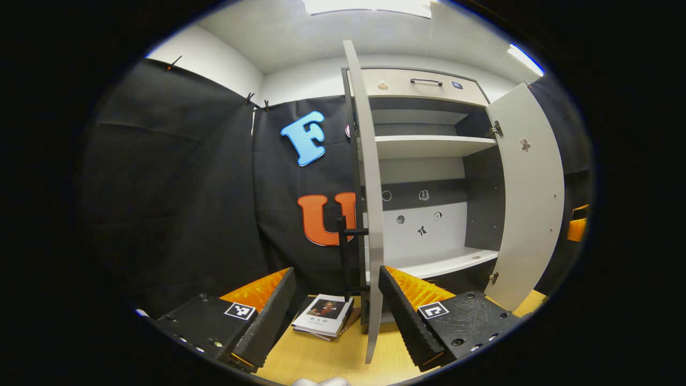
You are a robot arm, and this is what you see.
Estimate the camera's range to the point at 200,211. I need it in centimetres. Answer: 54.4 cm.
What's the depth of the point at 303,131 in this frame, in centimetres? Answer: 84.0 cm.
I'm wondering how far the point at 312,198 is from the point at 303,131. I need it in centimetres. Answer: 40.5 cm.
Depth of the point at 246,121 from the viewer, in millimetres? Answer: 796 mm.
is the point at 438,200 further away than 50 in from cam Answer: Nope.
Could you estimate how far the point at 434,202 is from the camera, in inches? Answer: 22.9 in.
